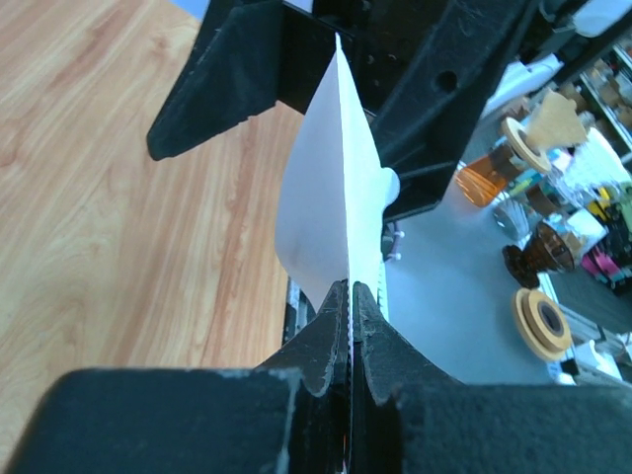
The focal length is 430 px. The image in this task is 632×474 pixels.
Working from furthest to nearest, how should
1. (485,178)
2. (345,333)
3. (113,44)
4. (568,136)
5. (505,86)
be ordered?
(485,178)
(568,136)
(113,44)
(505,86)
(345,333)

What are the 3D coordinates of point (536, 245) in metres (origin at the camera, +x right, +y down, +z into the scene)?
(0.384, 0.015, 0.710)

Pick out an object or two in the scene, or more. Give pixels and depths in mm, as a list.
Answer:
- filter [327,197]: 140 mm

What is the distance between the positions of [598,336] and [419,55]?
83.2 centimetres

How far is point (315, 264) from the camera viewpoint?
0.15 meters

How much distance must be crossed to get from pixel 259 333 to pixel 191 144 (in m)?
0.23

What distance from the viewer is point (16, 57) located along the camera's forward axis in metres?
0.40

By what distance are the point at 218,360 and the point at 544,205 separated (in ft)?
2.24

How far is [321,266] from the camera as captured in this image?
150 millimetres

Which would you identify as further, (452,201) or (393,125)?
(452,201)

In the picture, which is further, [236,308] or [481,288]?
[481,288]

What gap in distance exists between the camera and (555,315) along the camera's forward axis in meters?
0.65

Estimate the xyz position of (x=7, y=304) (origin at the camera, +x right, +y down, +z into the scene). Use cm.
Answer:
(-20.0, 4.4, 29.3)

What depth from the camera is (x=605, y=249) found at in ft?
12.00

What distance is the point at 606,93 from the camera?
4.08 m

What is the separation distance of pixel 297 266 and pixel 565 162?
817 mm

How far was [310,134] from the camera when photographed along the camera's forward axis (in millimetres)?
142

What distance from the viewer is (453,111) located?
16.3 cm
